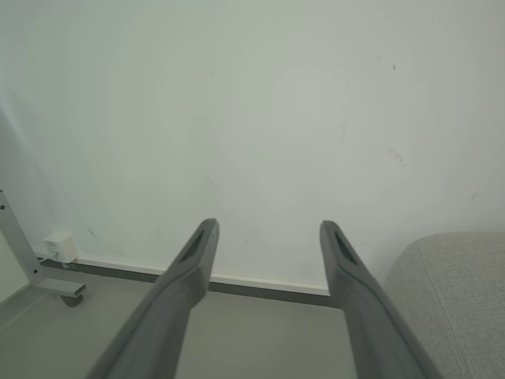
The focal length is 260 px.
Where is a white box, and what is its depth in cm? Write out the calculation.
Location: (60, 245)
Opposite edges: (54, 233), (66, 262)
Span in the image = sqrt((66 - 54)^2 + (262 - 233)^2) = 31 px
Real span ≈ 10.8 cm
Depth = focal length * real span / span in the image = 260 * 10.8 / 31 = 90.6 cm
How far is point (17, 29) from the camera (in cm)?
59.6
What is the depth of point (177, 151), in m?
0.63
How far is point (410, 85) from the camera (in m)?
0.46
